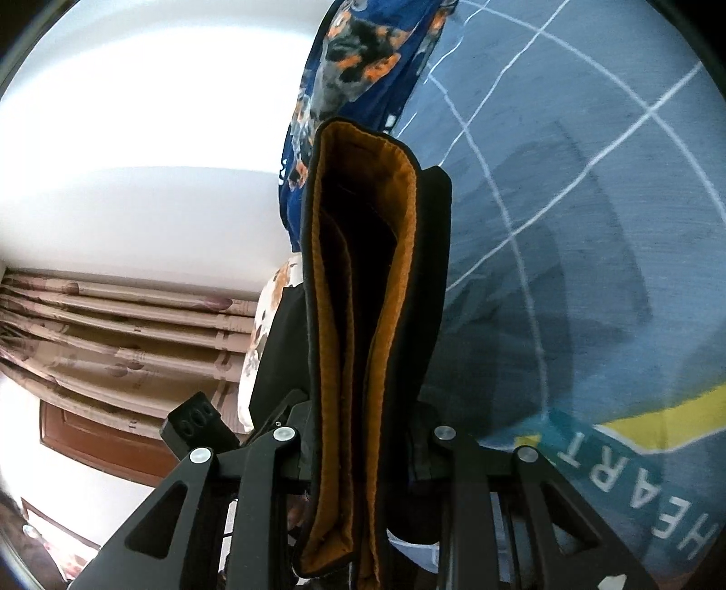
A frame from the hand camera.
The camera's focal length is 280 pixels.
Let me know whether pixel (280,118) is farther from the camera than 10 inches. Yes or no? Answer: Yes
How far back from the lens is pixel (202,307)? A rough figure will do. Answer: 45 inches
Please tell me the depth of pixel (275,184) as seen from the camera. A rough figure will do. Answer: 27 inches
